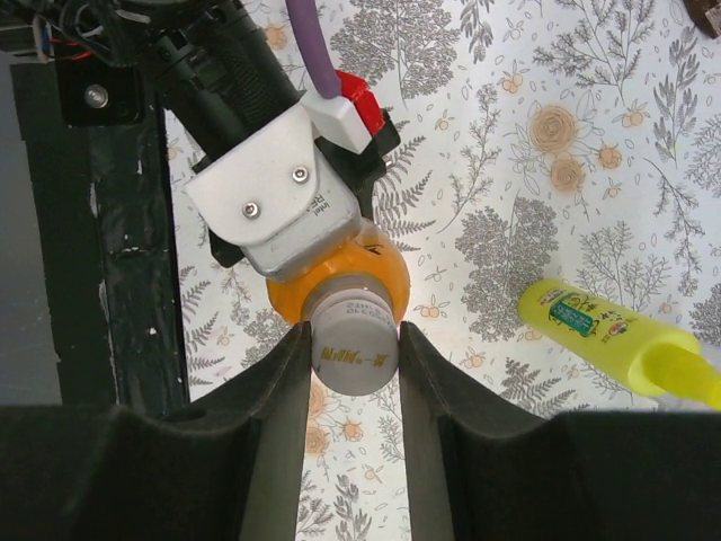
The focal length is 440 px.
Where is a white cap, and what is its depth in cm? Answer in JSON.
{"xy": [354, 357], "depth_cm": 14.2}
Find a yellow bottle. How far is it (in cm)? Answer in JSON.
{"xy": [655, 357], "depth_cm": 22.6}
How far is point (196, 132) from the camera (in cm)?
20.9
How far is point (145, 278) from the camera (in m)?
0.407
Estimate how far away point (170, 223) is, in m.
0.402
